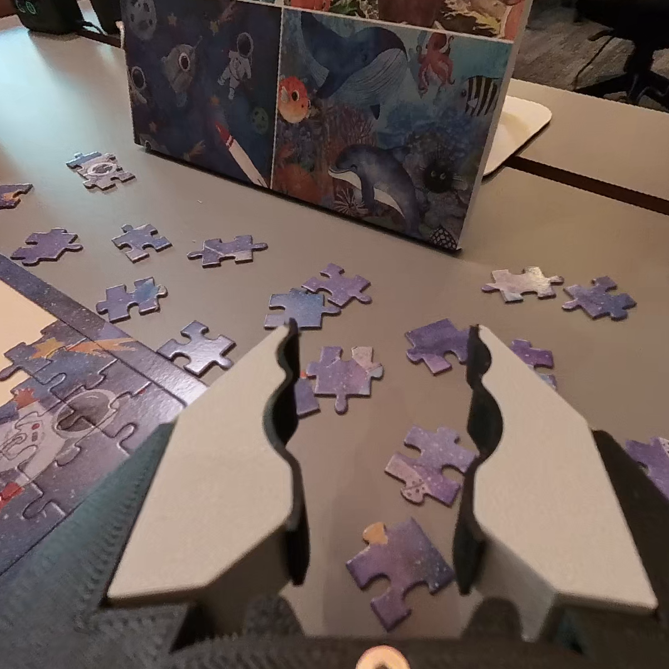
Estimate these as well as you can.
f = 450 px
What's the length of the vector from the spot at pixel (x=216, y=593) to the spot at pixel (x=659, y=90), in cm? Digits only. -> 239.1
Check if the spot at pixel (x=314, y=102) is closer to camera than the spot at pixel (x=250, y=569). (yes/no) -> no
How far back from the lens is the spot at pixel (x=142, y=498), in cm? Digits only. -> 7.8
